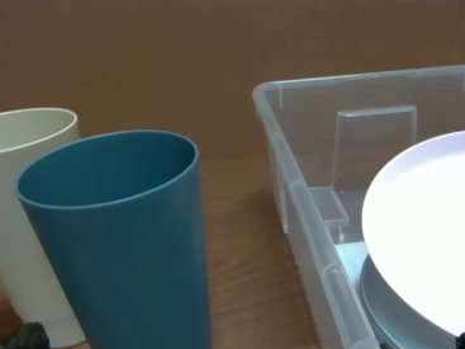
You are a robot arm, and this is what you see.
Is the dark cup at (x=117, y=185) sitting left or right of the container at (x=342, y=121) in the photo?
Left

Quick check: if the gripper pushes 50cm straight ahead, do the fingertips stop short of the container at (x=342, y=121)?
No

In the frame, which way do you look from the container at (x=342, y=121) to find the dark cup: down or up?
Down

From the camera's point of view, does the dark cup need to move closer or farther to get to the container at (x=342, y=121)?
Farther

